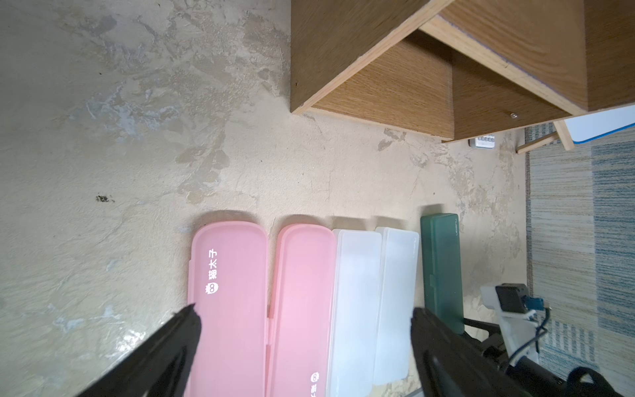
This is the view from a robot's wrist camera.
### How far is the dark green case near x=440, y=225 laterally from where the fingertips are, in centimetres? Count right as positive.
21.8

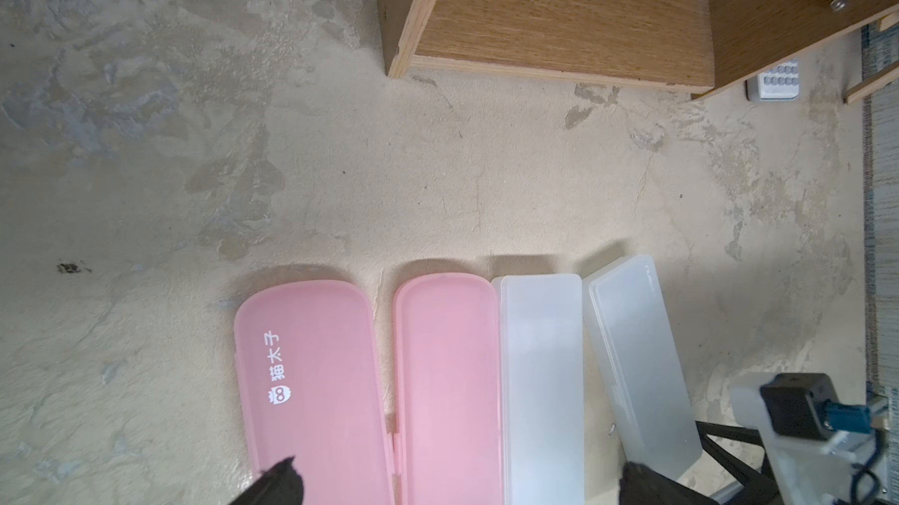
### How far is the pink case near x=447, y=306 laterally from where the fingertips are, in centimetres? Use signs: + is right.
-1.3

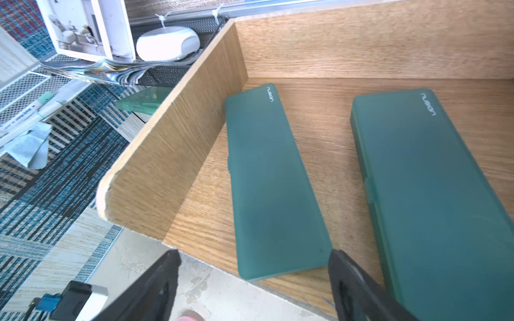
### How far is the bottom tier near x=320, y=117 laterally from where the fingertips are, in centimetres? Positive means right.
7.9

